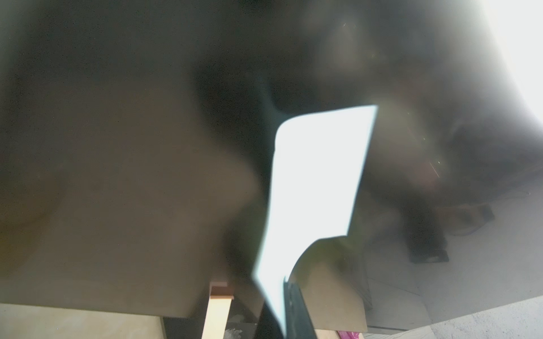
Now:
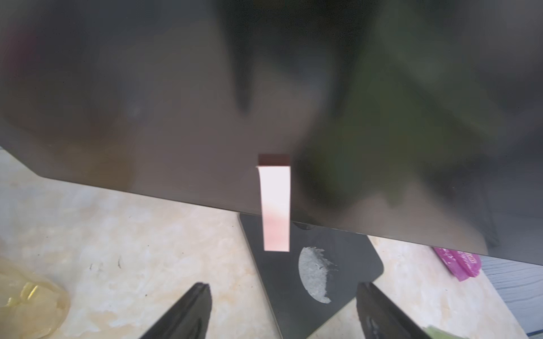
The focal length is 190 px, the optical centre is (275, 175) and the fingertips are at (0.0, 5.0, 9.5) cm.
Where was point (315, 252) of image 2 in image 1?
[233, 334]
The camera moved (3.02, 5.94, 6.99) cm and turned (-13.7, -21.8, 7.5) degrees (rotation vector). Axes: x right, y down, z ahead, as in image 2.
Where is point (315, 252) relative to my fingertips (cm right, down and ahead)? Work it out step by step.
Match in image 1: (233, 334)
Lens distortion: small, but non-square pixels can throw off triangulation
Depth ≈ 33.5 cm
Right of the camera ≈ 7.0 cm
Down from the camera ≈ 12.6 cm
Offset = (right, down, depth) − fingertips = (7.0, 12.6, 33.5) − (0.0, 5.0, 9.5) = (7.0, 7.6, 24.0) cm
Between the fingers? no
